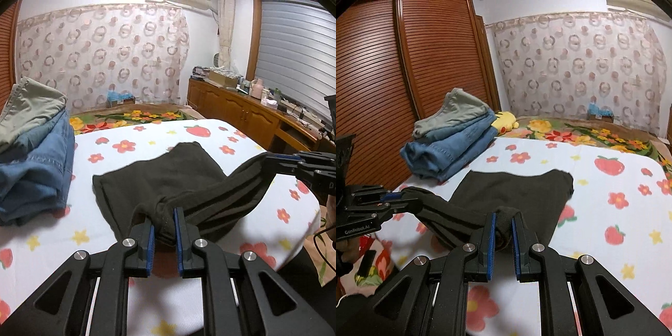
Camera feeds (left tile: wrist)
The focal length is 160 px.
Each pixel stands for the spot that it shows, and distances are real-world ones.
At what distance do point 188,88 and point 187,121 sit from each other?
77.21 inches

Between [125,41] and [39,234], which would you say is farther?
[125,41]

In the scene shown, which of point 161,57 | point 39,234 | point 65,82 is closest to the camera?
point 39,234

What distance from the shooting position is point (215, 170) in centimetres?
29.3

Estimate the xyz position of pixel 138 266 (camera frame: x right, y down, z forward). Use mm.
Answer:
(-13, 45, 62)

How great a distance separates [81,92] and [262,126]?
2.12 m

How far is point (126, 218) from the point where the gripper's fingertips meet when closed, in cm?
9.7

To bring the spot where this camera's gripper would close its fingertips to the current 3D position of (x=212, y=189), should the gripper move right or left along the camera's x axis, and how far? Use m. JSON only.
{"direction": "right", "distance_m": 0.046}

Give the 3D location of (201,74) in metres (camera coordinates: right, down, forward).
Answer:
(0.465, -1.287, 1.883)

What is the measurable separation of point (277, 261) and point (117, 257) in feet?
0.76

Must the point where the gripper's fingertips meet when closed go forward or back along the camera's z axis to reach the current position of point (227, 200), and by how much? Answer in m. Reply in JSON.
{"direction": "forward", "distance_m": 0.023}

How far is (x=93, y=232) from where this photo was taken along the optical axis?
0.19 m

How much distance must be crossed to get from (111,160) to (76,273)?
0.928ft

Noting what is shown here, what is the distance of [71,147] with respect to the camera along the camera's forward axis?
28.7 centimetres

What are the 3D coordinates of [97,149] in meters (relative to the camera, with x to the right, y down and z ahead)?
(-0.164, -0.044, 0.342)

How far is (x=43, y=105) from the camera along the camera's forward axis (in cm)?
23.7

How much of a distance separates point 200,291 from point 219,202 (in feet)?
0.35

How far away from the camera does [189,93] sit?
2.14 meters

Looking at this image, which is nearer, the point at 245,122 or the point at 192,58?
the point at 245,122

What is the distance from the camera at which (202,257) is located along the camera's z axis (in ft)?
0.22

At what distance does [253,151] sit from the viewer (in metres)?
0.41

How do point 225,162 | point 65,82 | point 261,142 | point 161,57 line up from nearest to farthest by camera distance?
point 225,162 < point 261,142 < point 65,82 < point 161,57

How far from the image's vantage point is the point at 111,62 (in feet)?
5.27

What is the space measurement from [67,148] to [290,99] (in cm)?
195.4

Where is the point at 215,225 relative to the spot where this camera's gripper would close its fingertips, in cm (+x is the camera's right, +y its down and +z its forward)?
(5.2, 2.0, 2.2)

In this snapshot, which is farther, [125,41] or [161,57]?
[161,57]

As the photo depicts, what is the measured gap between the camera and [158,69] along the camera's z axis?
6.061ft
